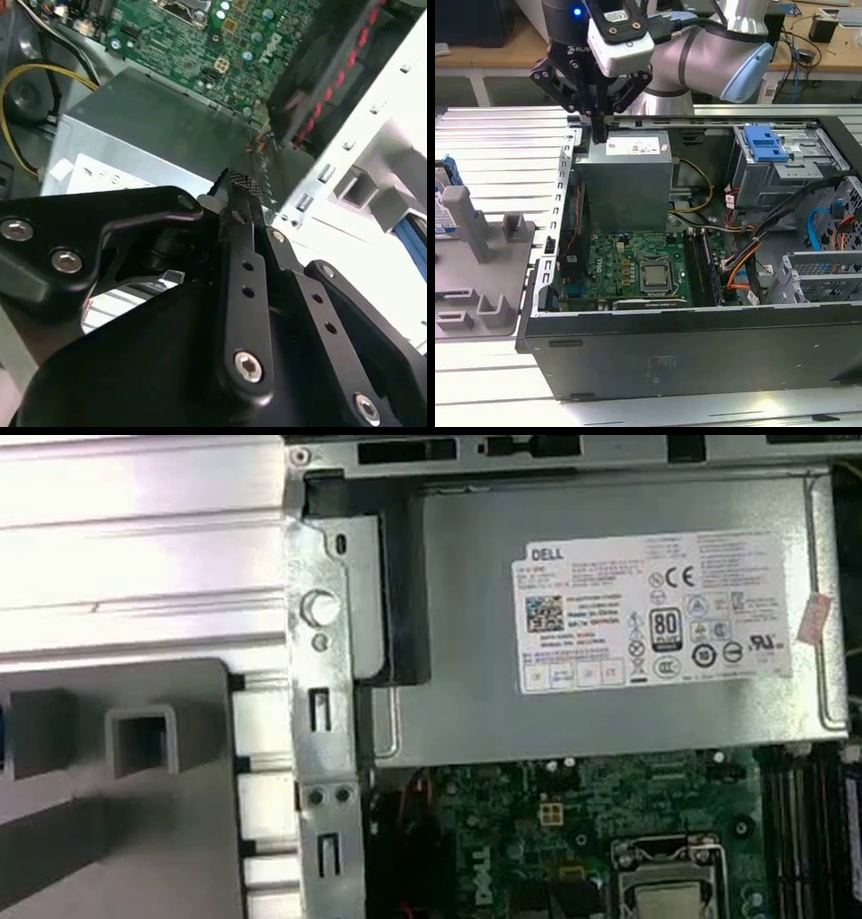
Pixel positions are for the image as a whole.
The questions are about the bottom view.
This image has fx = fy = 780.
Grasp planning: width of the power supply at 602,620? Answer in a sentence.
For the power supply at 602,620, the width is 7.9 cm.
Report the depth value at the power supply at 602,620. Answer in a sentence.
From where the picture was taken, the power supply at 602,620 is about 22.0 cm away.
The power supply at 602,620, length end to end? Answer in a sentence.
The actual length of the power supply at 602,620 is close to 12.9 cm.
